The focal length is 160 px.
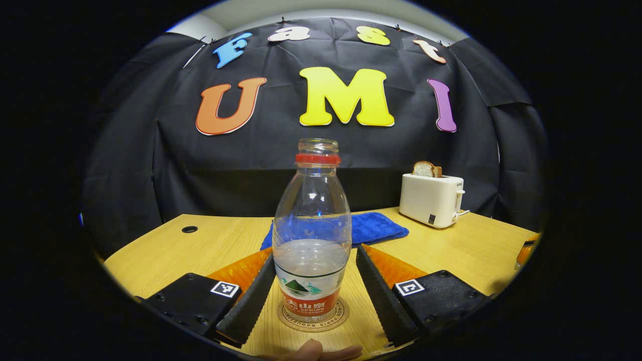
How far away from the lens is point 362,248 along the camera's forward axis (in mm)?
135

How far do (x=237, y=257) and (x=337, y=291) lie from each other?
23.5cm

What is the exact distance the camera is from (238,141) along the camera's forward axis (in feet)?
1.54

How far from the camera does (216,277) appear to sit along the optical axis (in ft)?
0.25

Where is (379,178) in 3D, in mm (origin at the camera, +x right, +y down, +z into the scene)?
(205, -20, 518)

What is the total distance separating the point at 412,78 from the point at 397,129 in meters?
0.34

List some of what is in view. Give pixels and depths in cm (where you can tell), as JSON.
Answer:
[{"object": "round coaster", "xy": [287, 318]}, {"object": "uncapped clear water bottle", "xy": [312, 220]}, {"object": "folded blue towel", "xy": [379, 228], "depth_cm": 35.0}, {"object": "white toaster", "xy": [433, 200], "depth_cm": 35.7}]

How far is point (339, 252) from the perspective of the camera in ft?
0.34

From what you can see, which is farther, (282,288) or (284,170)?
(284,170)

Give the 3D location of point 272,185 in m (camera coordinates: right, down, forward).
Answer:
(-0.149, 0.007, 0.492)

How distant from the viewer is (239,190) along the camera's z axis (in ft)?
1.61

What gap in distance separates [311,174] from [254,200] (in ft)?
1.49

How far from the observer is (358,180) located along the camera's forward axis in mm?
509

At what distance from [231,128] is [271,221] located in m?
0.39

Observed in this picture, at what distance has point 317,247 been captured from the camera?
97 mm

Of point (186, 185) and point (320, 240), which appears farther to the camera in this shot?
point (186, 185)

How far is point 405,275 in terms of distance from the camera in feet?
0.27

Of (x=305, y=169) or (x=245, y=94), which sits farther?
(x=245, y=94)
